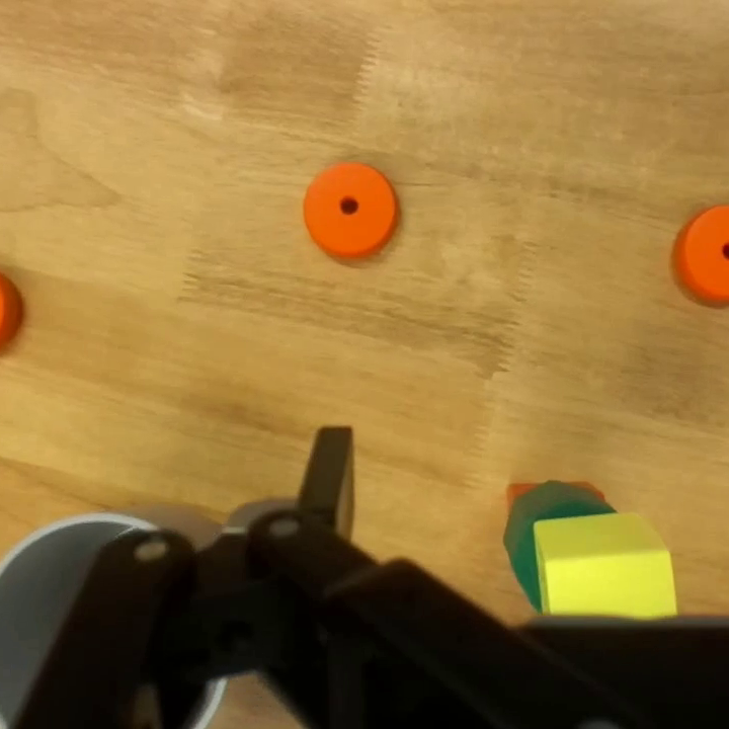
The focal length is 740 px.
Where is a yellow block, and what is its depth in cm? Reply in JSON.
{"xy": [603, 555], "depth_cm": 20.1}
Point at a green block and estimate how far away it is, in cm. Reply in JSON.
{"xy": [554, 499], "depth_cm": 23.9}
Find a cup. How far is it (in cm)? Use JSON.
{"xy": [36, 580], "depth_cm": 26.2}
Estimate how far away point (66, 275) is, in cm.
30.2
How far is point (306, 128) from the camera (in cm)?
29.9
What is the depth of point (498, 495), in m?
0.296
